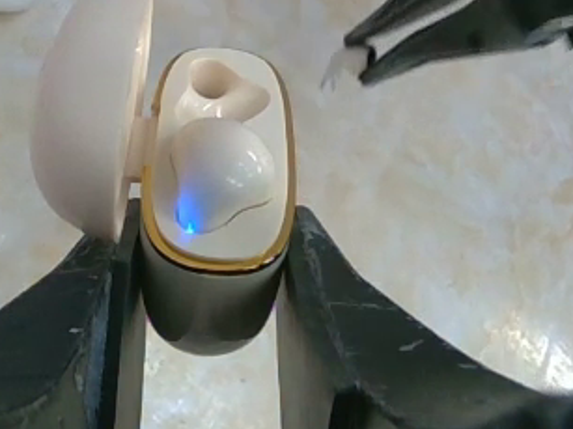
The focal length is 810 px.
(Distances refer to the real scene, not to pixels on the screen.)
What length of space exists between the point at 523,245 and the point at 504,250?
15 mm

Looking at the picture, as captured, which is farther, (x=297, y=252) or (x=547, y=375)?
(x=547, y=375)

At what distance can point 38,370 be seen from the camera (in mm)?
76

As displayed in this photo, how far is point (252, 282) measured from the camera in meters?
0.115

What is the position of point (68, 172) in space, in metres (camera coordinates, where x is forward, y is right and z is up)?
(0.108, -0.030, 0.006)

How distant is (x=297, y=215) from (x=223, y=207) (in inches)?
0.96

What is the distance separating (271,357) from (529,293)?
16.4 cm

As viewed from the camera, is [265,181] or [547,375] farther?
[547,375]

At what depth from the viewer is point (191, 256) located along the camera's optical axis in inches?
4.38

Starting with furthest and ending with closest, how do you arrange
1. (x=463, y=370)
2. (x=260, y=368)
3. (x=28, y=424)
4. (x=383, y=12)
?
1. (x=260, y=368)
2. (x=383, y=12)
3. (x=463, y=370)
4. (x=28, y=424)

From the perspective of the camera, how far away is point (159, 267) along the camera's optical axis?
0.376 feet

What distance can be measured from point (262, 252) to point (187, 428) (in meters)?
0.211

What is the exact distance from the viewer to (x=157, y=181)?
0.113 metres

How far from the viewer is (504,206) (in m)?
0.450

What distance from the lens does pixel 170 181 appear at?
11.3 cm

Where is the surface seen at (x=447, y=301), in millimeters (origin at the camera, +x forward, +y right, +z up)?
(403, 76, -41)

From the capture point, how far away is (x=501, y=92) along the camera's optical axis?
1.577ft

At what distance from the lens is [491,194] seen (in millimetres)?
447

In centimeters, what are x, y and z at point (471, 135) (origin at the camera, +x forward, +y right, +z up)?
(45.3, 10.0, 4.4)

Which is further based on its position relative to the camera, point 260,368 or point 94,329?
point 260,368

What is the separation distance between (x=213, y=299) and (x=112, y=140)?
0.088 feet

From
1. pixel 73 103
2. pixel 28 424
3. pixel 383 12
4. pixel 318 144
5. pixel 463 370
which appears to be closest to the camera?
pixel 28 424

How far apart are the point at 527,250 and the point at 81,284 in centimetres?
37.7
